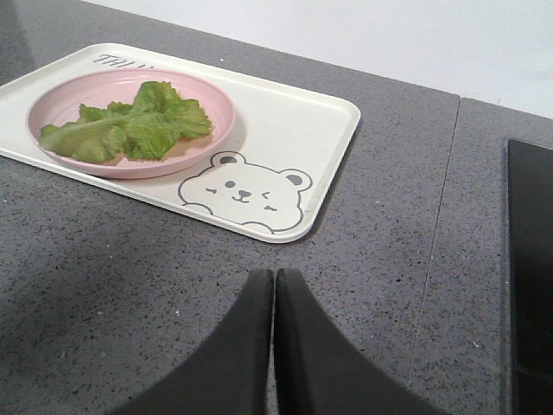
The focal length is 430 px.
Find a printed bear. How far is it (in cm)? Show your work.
Location: (256, 196)
Edge pixels: (195, 176), (300, 206)
Apparent span = sqrt((300 - 195)**2 + (206 - 176)**2) = 109 px
Actual span ~ 10.4 cm
Depth = focal length * actual span / apparent span = 430 * 10.4 / 109 = 41.0 cm
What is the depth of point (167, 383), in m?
0.07
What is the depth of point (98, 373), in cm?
25.3
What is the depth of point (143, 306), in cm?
29.3
